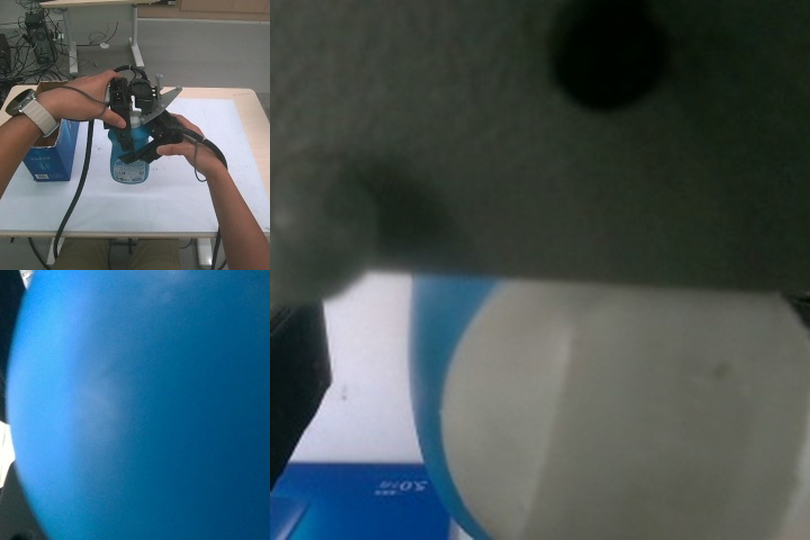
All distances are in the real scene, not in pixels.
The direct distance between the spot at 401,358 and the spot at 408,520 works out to 104 millimeters.
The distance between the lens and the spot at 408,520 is 292 millimeters.
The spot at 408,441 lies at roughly 350 millimeters from the camera.
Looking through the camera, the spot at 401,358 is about 339 millimeters away.
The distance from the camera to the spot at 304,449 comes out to 341 millimeters.
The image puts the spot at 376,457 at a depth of 349 millimeters.
